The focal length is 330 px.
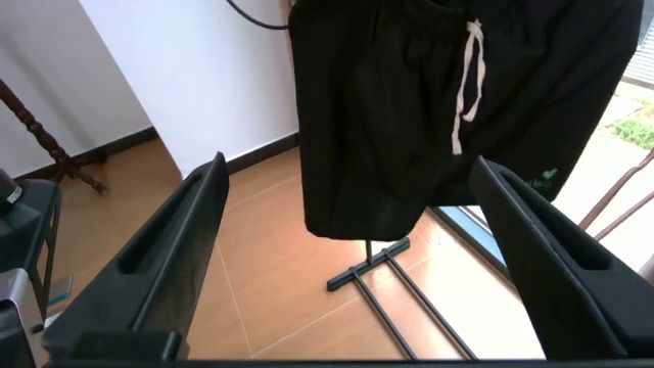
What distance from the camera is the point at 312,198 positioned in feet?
1.946

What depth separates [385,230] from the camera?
0.630 meters

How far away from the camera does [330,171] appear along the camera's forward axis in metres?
0.555

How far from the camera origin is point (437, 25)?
0.402 m

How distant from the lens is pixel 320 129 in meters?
0.511

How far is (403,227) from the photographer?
0.629 meters
